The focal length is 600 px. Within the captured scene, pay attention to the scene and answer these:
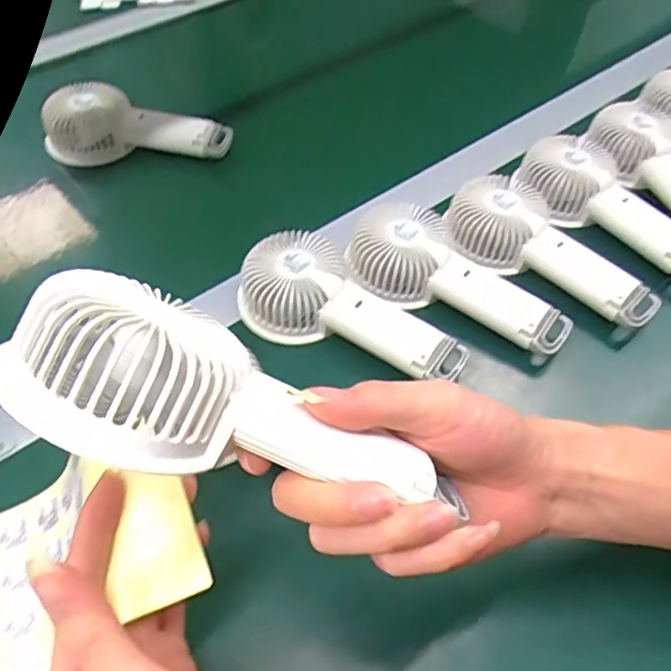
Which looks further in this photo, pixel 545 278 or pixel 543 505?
pixel 545 278

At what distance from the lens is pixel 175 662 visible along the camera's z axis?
0.903ft

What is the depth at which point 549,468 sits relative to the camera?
0.271 meters

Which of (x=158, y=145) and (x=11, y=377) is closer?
(x=11, y=377)

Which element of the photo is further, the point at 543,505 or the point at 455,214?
the point at 455,214

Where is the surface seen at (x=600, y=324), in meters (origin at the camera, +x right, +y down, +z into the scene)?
(0.205, -0.009, 0.463)

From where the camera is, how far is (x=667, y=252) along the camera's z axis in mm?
482

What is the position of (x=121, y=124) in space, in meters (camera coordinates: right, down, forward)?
(-0.203, -0.200, 0.568)

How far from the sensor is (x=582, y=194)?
0.507 meters

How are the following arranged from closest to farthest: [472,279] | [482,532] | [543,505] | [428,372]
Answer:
1. [482,532]
2. [543,505]
3. [428,372]
4. [472,279]

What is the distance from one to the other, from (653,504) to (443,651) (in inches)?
5.79

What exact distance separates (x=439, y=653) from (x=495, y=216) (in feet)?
1.042

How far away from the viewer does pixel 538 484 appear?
0.264 meters

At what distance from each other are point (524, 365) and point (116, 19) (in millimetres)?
688

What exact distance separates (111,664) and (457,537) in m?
0.131

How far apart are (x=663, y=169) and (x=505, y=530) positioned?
16.87 inches

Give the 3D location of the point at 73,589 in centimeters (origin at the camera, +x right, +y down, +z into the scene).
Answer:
(-9.1, 8.8, 20.8)

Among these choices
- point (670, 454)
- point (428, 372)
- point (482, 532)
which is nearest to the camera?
point (482, 532)

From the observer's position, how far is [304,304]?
433mm

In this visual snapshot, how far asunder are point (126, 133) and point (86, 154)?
44mm

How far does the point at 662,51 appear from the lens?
2.555 ft

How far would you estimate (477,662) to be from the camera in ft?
1.118

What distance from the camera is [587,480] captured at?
27.8 cm
